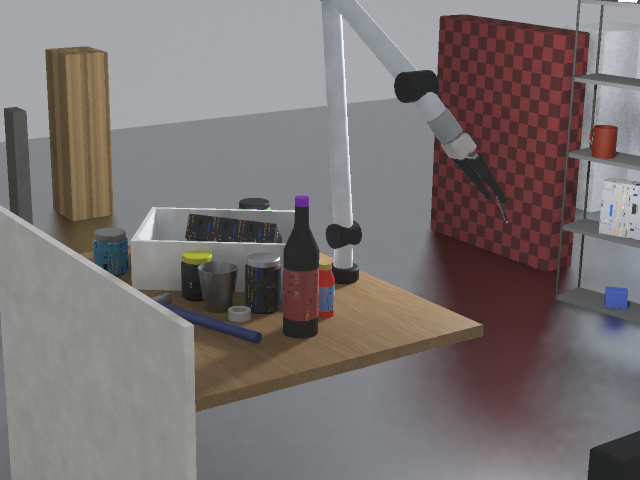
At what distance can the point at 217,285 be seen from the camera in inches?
103.63

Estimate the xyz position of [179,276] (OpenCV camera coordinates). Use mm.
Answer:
(-331, 86, 2794)

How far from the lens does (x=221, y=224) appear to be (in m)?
2.86

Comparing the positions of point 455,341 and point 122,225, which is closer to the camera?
point 455,341

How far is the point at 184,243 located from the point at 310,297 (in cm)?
41.5

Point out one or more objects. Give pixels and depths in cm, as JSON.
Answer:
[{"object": "jar", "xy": [111, 250], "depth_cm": 286.6}]

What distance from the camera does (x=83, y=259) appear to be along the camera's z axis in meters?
2.52

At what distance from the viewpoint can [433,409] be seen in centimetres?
363.0

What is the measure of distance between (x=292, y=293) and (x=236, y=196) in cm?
356.5

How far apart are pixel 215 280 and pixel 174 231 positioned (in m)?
0.47

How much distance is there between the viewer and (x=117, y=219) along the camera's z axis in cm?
558.9

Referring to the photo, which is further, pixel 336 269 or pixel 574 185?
pixel 574 185

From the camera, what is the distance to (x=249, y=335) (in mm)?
2484

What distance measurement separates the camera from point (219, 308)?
265.7 cm

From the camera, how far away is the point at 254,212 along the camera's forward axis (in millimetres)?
3043

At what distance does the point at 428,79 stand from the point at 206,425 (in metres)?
1.56

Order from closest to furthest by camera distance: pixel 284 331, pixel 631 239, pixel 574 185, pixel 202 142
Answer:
pixel 284 331, pixel 631 239, pixel 574 185, pixel 202 142

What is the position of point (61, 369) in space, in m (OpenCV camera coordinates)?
(-0.588, 0.295, 2.699)
